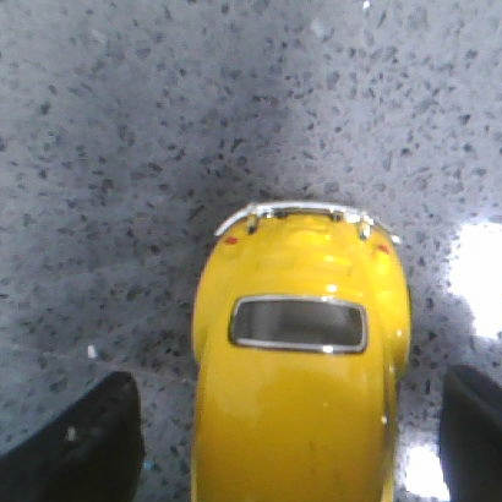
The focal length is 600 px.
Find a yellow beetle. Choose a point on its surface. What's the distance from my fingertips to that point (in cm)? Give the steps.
Where the fingertips would meet: pixel (282, 440), depth ≈ 11.6 cm
Yellow beetle: pixel (301, 323), depth ≈ 11.4 cm
Ahead = object depth - fingertip depth = 11.4 - 11.6 = -0.2 cm
Right of the fingertips ≈ 0.4 cm
Down from the fingertips ≈ -2.3 cm
Total distance = sqrt(ahead^2 + right^2 + down^2) = sqrt((-0.2)^2 + 0.4^2 + (-2.3)^2) = 2.3 cm
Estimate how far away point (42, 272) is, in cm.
15.1
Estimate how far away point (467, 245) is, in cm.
14.2
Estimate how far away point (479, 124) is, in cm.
13.9
